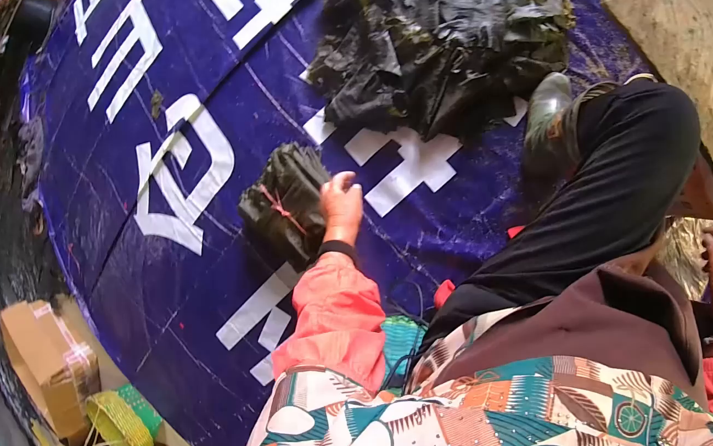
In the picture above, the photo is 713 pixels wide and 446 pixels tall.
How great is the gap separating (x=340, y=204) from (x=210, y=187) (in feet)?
1.561

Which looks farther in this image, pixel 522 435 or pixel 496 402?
pixel 496 402

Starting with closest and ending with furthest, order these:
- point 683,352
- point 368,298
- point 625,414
point 625,414 → point 683,352 → point 368,298

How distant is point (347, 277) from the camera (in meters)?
0.447

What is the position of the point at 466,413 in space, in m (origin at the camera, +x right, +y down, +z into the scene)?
(0.053, 0.103, 0.152)

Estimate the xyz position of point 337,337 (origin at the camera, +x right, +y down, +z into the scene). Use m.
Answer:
(-0.022, 0.115, 0.326)

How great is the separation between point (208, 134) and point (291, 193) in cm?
33.6

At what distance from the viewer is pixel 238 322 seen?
34.05 inches

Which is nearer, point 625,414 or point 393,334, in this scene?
point 625,414

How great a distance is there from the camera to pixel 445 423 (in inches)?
5.93

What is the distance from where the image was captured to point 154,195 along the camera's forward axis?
884 millimetres

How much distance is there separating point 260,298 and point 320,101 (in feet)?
1.675

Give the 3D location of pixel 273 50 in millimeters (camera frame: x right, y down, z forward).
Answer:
(-230, -427, 765)

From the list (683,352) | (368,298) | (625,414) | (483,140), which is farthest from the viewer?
(483,140)

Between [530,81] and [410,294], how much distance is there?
549 millimetres

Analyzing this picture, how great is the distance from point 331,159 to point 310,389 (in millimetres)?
591

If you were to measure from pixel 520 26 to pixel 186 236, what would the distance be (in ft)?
3.245

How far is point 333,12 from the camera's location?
71.3cm

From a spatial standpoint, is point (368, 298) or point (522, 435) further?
point (368, 298)

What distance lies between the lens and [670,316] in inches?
7.06

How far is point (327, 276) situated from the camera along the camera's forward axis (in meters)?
0.437

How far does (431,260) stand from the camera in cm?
73.3

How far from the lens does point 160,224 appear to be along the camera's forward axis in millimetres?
887
